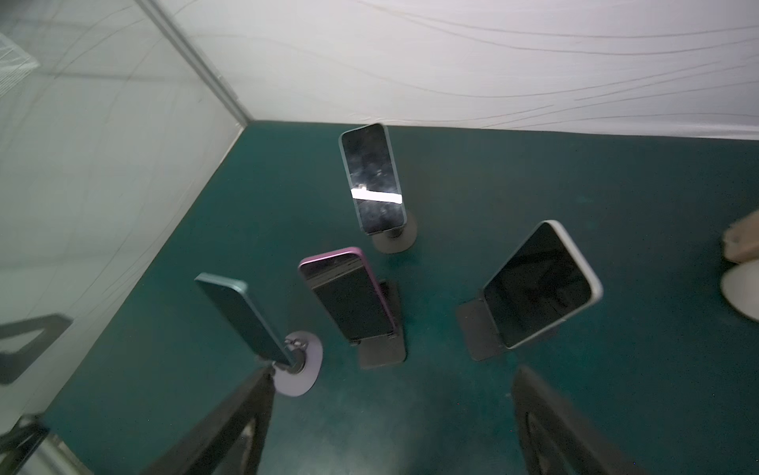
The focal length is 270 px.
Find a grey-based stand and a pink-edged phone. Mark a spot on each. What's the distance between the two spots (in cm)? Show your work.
Grey-based stand: at (396, 240), depth ≈ 46.2 cm
Pink-edged phone: at (336, 272), depth ≈ 28.4 cm
Difference across the image ≈ 7.2 cm
Depth difference = 46.2 − 28.4 = 17.8 cm
Total distance = √(difference across the image² + depth difference²) = √(7.2² + 17.8²) = 19.2 cm
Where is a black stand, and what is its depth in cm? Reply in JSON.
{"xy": [483, 340], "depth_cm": 35.1}
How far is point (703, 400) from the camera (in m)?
0.277
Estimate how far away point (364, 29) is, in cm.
46.3
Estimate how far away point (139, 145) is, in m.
0.581
